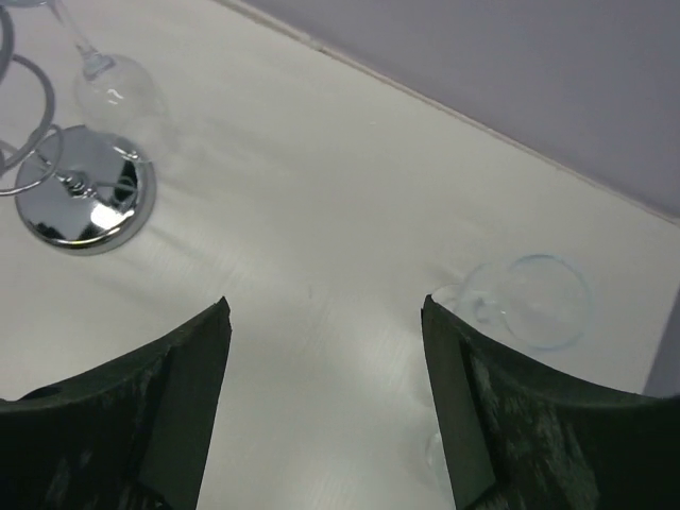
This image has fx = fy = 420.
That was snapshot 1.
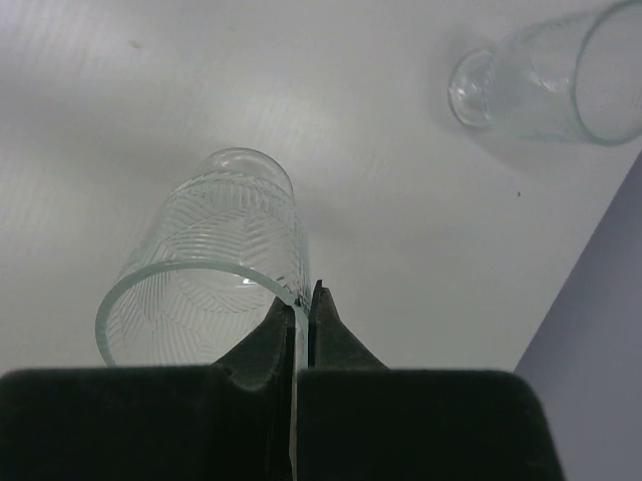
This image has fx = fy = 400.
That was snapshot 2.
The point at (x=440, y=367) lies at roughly 364 mm from the camera.
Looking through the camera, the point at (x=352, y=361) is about 79 mm away.
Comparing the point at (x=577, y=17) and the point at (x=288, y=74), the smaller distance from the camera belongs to the point at (x=577, y=17).
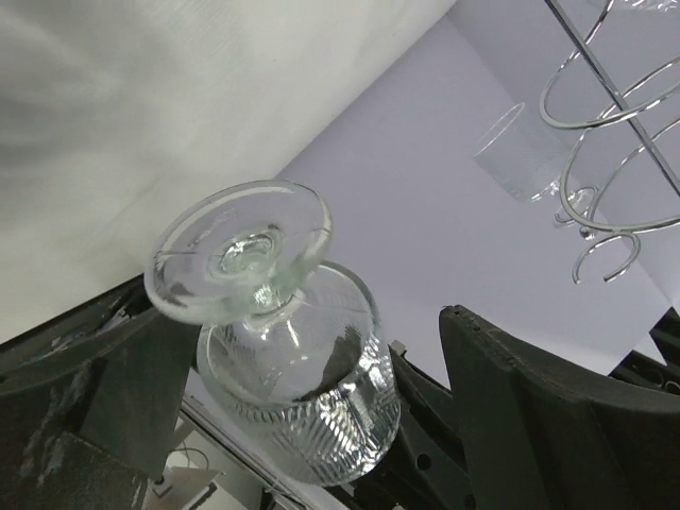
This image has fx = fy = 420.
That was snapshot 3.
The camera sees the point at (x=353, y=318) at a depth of 153 mm.
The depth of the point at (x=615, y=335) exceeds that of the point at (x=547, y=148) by 670 mm.
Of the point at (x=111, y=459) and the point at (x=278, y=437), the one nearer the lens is the point at (x=111, y=459).
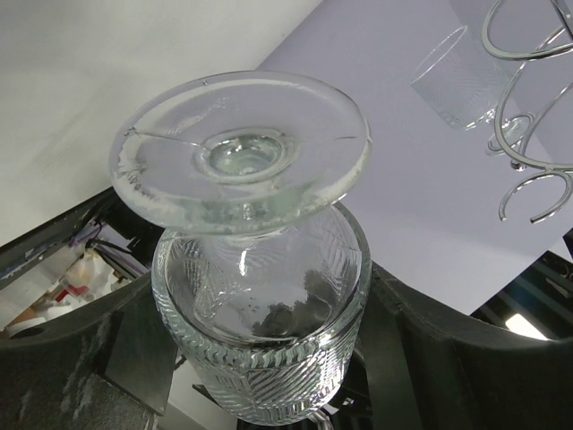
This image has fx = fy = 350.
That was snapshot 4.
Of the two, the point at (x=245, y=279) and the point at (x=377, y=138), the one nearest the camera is the point at (x=245, y=279).
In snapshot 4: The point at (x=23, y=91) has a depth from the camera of 138 mm.
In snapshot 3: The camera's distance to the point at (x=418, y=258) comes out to 984 mm.
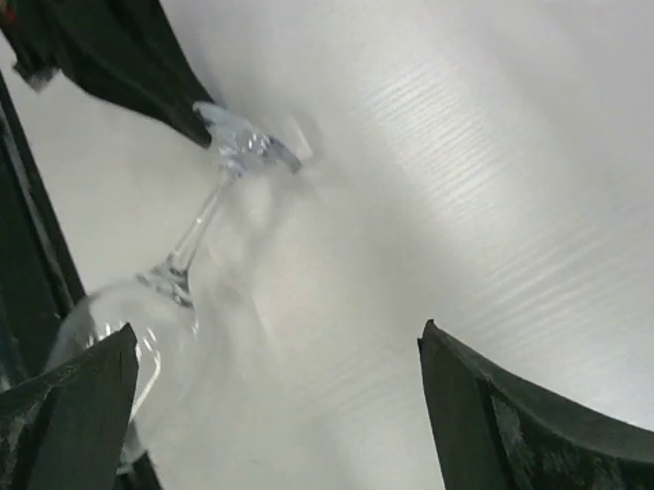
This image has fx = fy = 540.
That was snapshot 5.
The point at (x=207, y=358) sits 338 mm from the camera.
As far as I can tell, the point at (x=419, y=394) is 296 mm from the camera.
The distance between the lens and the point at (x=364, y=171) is 324 mm.
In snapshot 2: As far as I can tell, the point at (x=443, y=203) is 313 mm from the camera.
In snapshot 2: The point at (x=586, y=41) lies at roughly 186 mm from the camera.
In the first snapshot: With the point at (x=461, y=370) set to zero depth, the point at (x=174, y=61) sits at 399 mm.
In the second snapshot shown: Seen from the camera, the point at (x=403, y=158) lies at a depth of 292 mm.
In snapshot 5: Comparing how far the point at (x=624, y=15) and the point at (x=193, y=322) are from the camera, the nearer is the point at (x=624, y=15).
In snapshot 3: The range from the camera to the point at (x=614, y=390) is 69 mm.
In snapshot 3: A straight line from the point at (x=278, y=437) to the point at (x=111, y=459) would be 72 mm long.
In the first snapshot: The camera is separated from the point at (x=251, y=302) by 452 mm.
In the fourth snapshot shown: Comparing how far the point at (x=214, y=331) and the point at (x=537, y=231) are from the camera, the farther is the point at (x=537, y=231).
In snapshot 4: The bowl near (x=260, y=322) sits 108 mm from the camera.
